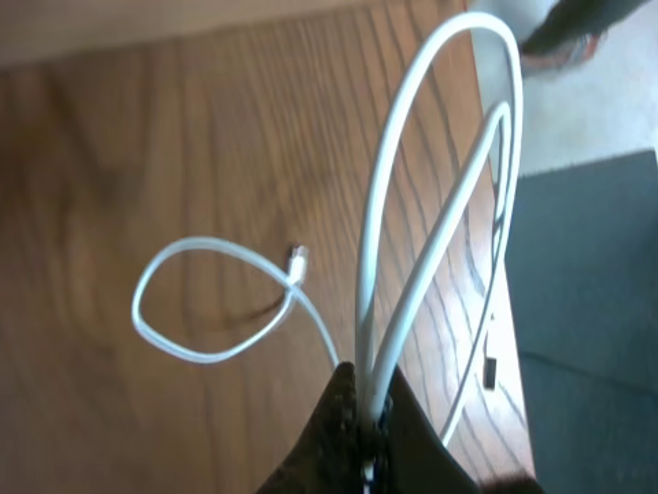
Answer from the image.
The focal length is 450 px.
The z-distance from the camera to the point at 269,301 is 301 millimetres.
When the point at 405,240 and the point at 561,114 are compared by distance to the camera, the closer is the point at 405,240.
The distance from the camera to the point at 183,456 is 313 millimetres.
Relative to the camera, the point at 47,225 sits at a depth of 292 millimetres.
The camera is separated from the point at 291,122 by 287 millimetres.
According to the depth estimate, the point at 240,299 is 301 millimetres from the camera.
